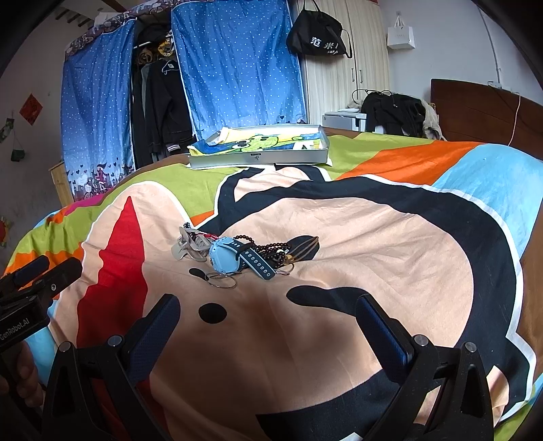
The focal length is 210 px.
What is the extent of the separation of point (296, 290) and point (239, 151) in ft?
1.504

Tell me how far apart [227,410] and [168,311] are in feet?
0.350

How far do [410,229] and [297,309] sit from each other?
0.193m

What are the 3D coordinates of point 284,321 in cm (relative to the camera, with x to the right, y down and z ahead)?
(1.6, 8.4, 19.5)

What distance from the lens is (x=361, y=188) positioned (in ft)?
1.224

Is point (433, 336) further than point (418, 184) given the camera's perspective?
No

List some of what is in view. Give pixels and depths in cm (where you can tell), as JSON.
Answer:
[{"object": "thin ring", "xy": [222, 282]}, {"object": "blue watch", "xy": [225, 256], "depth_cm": 29.2}, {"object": "silver tray", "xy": [257, 159], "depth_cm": 46.6}]

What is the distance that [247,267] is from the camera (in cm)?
29.0

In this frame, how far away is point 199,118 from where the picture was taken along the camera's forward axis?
38.94 inches

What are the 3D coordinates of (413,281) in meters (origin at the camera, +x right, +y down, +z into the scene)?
(0.159, 0.049, 0.184)

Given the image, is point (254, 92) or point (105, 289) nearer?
point (105, 289)

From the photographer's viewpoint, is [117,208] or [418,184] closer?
[418,184]

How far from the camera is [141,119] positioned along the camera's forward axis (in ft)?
3.010

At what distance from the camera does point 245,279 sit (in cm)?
27.1

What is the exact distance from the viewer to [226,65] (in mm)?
870

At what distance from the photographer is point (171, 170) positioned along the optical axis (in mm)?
484

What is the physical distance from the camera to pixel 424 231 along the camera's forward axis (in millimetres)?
223

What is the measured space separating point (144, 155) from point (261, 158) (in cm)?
99.4
